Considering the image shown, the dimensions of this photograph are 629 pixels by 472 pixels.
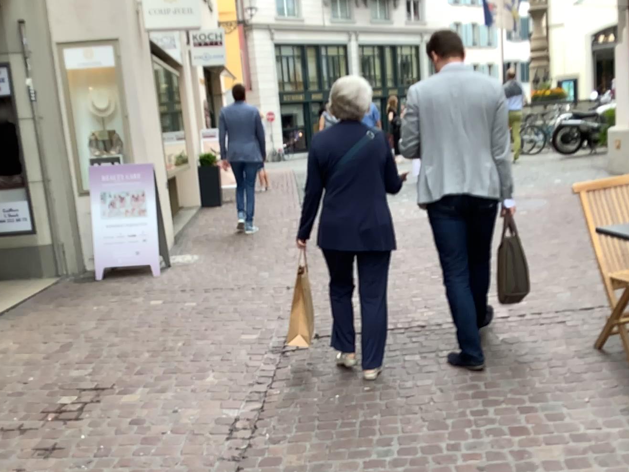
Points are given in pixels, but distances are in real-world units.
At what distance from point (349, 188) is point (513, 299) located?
3.70 ft

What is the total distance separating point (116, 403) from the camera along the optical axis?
160 inches

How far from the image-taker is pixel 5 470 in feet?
10.9

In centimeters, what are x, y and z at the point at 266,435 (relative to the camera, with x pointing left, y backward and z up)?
(22, -352, -94)

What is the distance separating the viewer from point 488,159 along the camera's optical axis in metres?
3.88

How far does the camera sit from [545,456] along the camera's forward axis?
2972 millimetres

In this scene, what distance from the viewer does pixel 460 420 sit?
3412 millimetres

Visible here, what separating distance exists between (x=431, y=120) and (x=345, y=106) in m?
0.45

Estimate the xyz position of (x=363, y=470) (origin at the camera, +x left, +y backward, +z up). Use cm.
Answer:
(-20, -305, -96)

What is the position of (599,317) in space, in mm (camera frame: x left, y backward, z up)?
(-1719, -4569, -490)

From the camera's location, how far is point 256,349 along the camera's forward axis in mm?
4822

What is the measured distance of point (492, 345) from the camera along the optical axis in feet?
14.2

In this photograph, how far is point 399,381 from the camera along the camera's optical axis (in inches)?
157

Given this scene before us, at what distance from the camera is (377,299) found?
404 centimetres
